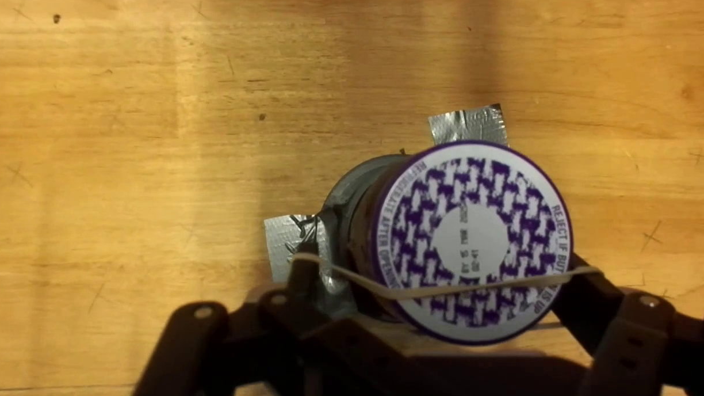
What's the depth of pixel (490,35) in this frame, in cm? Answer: ~28.4 cm
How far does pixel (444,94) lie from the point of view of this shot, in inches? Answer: ~11.0 in
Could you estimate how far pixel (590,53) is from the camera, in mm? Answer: ~288 mm
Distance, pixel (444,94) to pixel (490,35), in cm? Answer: ~5.2 cm
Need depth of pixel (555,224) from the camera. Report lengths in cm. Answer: ~13.6 cm
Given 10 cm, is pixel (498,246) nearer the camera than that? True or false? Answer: false
